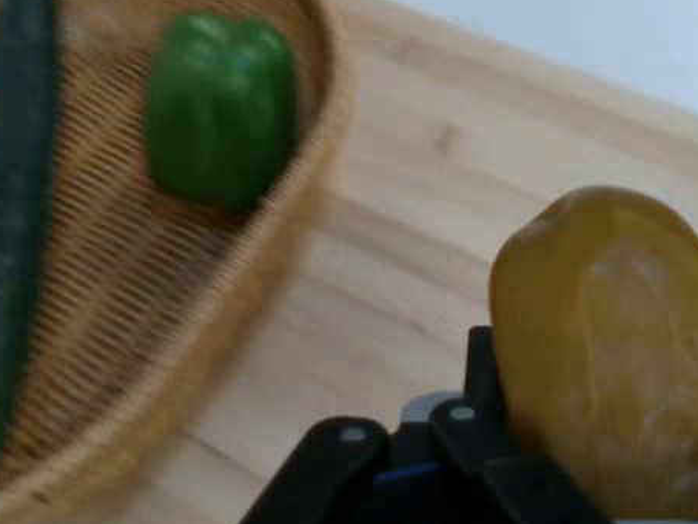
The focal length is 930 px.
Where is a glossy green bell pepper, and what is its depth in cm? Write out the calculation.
Position in the image: (222, 82)
Edge pixels: (210, 202), (234, 20)
Span in the image = sqrt((234 - 210)^2 + (202 - 20)^2) = 184 px
Real span: about 8.7 cm
Depth = focal length * real span / span in the image = 930 * 8.7 / 184 = 44.0 cm
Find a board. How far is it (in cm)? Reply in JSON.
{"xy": [472, 131], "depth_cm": 51.0}
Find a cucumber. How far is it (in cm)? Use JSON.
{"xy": [0, 239], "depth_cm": 37.3}
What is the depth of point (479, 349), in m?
0.161
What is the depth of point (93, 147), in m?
0.497
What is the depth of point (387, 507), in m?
0.129
